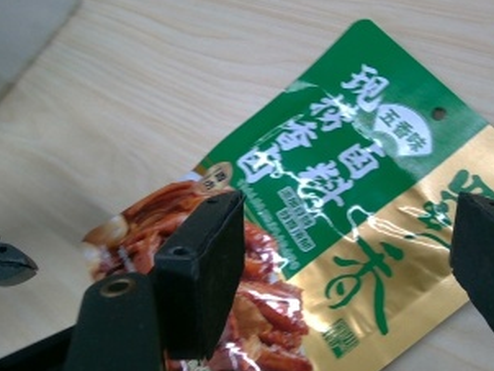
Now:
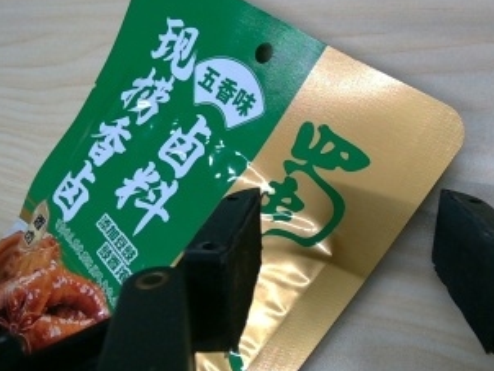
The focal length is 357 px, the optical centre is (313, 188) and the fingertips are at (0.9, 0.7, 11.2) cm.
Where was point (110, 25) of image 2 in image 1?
[298, 48]
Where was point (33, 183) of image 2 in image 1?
[216, 147]
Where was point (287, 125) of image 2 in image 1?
[448, 167]
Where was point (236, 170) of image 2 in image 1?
[402, 186]
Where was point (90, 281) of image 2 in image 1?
[266, 233]
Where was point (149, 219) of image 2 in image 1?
[326, 201]
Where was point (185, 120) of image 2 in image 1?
[363, 139]
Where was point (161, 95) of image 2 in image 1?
[344, 115]
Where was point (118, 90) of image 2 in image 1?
[307, 101]
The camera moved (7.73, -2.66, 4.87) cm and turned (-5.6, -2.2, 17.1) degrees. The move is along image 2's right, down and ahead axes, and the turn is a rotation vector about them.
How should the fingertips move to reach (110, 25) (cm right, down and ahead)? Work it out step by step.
Match in image 1: (298, 48)
Lens distortion: small
Without the rotation = (298, 48) rotated by (5.6, 2.2, -17.1) degrees = (264, 16)
Shift in x = 264 - 110 = 154 px
Pixels from centre = 264 - 313 = -49 px
Depth = (focal length × move right - pixels from centre × move ahead) / shift = (357 × 7.73 - (-49) × 4.87) / 154 = (2759.61 - (-238.63)) / 154 = 2998.24 / 154 = 19.5 cm
Right of the camera = (x - centre x) × depth / focal length = (110 - 313) × 19.5 / 357 = -11.1 cm
Down from the camera = (y - centre y) × depth / focal length = (25 - 188) × 19.5 / 357 = -8.9 cm
Offset = (right, down, depth) - fingertips = (-11.1, -8.9, 19.5) - (0.9, 0.7, 11.2) = (-12.0, -9.6, 8.3) cm
If I closed now, would that point be between the fingertips? no
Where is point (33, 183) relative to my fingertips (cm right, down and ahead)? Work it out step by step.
Match in image 1: (216, 147)
Lens distortion: small
Without the rotation = (216, 147) rotated by (5.6, 2.2, -17.1) degrees = (216, 141)
Shift in x = 216 - 33 = 183 px
Pixels from centre = 216 - 313 = -97 px
Depth = (focal length × move right - pixels from centre × move ahead) / shift = (357 × 7.73 - (-97) × 4.87) / 183 = (2759.61 - (-472.39)) / 183 = 3232 / 183 = 17.7 cm
Right of the camera ≈ -14.1 cm
Down from the camera ≈ -0.2 cm
Offset = (right, down, depth) - fingertips = (-14.1, -0.2, 17.7) - (0.9, 0.7, 11.2) = (-15.0, -0.9, 6.5) cm
If I closed now, would that point be between the fingertips? no
